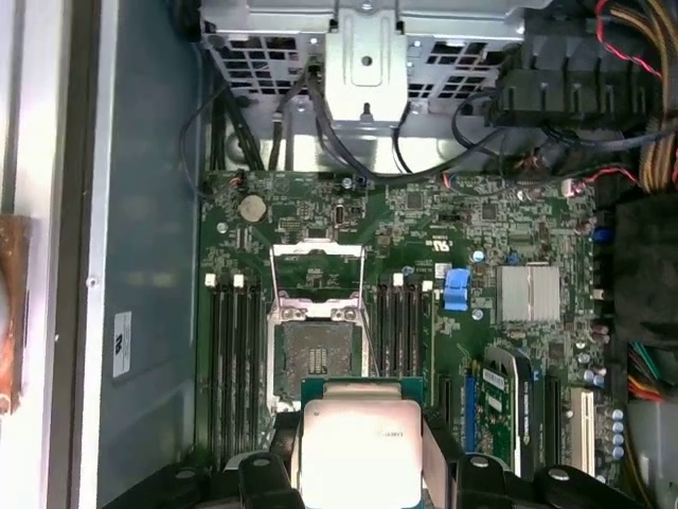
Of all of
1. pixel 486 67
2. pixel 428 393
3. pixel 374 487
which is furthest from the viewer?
pixel 428 393

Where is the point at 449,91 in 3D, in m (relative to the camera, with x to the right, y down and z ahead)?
(0.087, -0.128, 0.321)

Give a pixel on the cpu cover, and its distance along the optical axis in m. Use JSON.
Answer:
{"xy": [315, 269], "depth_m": 0.318}

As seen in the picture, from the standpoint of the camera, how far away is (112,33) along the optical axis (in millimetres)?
172

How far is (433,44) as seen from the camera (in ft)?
0.843

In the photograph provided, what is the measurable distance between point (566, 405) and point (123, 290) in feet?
1.023

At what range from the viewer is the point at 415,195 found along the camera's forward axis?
0.323 meters

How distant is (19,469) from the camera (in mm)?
325

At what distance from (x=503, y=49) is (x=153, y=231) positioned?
24.0 cm

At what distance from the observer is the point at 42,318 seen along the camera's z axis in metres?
0.333

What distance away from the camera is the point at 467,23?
0.250 meters

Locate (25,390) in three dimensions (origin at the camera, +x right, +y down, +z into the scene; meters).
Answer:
(-0.246, 0.104, 0.329)

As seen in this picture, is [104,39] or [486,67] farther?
[486,67]

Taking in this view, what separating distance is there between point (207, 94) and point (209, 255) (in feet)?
0.404

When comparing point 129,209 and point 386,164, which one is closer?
point 129,209

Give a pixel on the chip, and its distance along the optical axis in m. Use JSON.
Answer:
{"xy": [358, 440], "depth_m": 0.147}

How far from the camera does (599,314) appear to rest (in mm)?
319

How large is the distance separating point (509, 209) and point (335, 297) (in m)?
0.150

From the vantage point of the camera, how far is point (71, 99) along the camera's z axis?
0.169 m
